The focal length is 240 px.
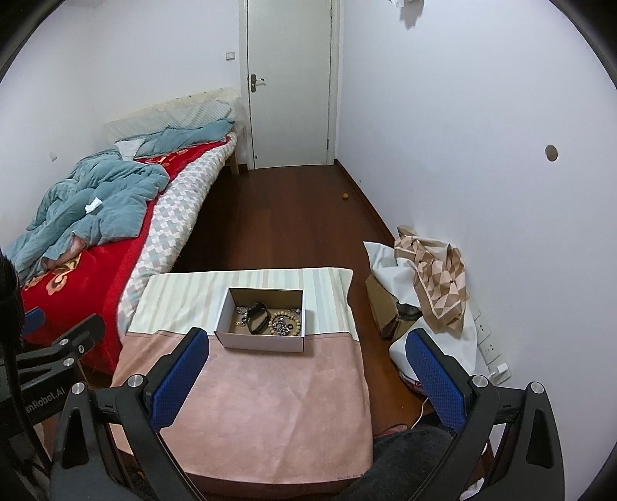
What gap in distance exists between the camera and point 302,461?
31.1 cm

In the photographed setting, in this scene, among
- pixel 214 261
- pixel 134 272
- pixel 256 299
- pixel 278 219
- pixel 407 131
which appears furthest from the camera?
pixel 278 219

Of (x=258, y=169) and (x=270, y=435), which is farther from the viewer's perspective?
(x=258, y=169)

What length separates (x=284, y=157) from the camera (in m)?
2.353

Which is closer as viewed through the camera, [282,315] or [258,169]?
[282,315]

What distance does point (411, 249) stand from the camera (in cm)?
100.2

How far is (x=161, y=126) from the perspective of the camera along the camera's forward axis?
67.84 inches

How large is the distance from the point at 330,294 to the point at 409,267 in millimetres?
525

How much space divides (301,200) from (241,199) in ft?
1.639

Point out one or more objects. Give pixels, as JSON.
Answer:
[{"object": "black band", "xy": [257, 317]}]

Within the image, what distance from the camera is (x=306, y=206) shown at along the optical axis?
1788 millimetres

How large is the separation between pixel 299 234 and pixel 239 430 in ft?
4.204

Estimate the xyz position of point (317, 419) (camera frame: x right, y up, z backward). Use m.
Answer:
(0.021, -0.295, -0.376)

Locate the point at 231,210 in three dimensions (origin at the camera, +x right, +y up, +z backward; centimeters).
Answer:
(-57.7, 39.7, -174.5)

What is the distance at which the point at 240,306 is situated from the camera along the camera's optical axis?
0.563 m

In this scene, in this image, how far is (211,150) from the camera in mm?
1484

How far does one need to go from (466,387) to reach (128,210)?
40.02 inches

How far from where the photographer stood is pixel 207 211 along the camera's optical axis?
174.4cm
